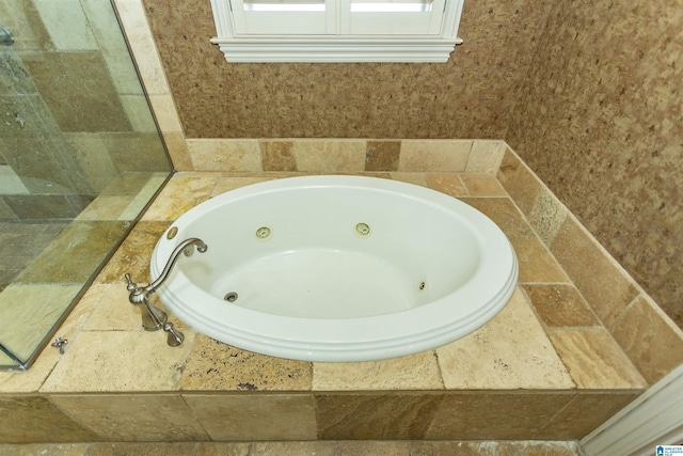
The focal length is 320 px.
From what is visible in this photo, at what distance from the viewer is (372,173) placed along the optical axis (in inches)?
63.0

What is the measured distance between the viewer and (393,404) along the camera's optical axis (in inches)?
32.3

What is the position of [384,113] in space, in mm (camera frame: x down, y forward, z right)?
(-522, 1456, 198)

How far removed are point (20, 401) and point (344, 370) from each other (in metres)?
0.81

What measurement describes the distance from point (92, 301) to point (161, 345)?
31 cm

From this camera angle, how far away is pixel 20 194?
1.62m

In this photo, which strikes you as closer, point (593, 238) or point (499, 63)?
point (593, 238)

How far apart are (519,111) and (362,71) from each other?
0.72 meters

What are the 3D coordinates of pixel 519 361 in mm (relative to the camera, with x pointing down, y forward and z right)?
(345, 822, 459)

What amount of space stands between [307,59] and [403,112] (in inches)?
18.8

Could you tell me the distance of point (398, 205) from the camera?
4.63 ft

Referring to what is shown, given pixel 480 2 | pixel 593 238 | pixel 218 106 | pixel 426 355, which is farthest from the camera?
pixel 218 106

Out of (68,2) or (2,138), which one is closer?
(68,2)

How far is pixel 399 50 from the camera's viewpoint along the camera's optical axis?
1.28 metres

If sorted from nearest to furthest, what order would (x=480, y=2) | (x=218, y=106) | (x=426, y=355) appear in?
(x=426, y=355), (x=480, y=2), (x=218, y=106)

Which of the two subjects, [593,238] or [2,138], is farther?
[2,138]

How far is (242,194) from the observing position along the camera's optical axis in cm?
139

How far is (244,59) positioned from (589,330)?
1524 millimetres

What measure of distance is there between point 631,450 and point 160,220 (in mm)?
1706

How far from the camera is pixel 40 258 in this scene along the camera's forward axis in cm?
126

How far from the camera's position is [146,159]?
1.52 m

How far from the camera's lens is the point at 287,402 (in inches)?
31.6

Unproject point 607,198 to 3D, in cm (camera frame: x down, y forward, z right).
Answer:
(-9, 95, 79)
